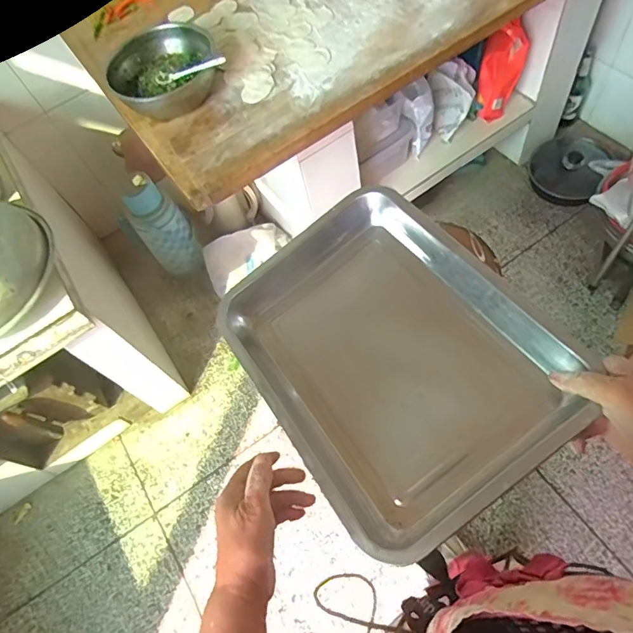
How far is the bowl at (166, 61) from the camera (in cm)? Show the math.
Edge pixels: (106, 70), (216, 70)
True size ≈ 22.6 cm
Apparent size = 216 - 106 = 110 px
Focal length ≈ 480 px
Depth = focal length · true size / apparent size = 480 · 22.6 / 110 = 98.6 cm
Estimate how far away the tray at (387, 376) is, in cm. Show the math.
Edge pixels: (295, 236), (505, 492)
True size ≈ 34.1 cm
Apparent size = √((505 - 295)² + (492 - 236)²) = 331 px
Depth = focal length · true size / apparent size = 480 · 34.1 / 331 = 49.5 cm
